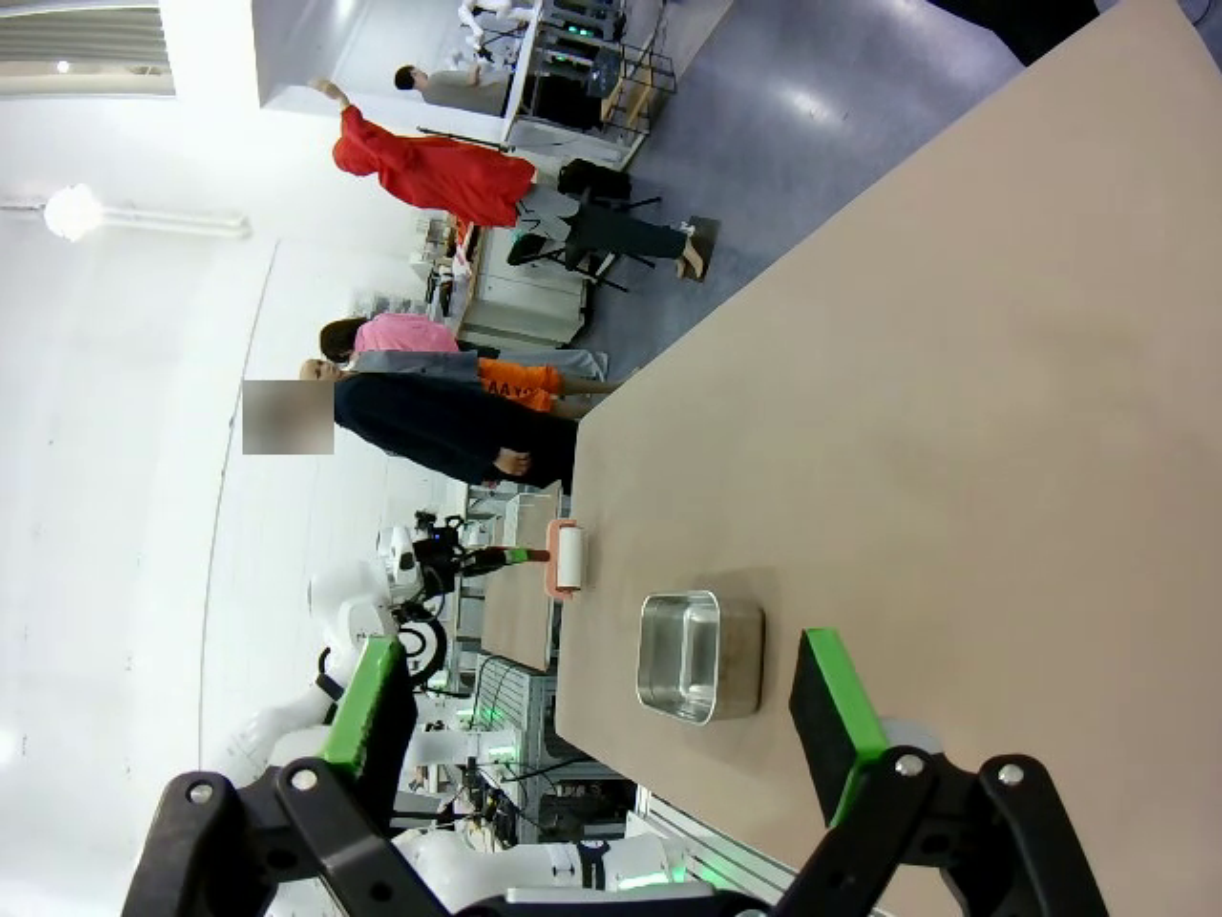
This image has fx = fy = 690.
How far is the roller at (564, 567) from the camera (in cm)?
118.5
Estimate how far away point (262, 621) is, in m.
4.052
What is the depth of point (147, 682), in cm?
365.8
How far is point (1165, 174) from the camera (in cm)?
28.4
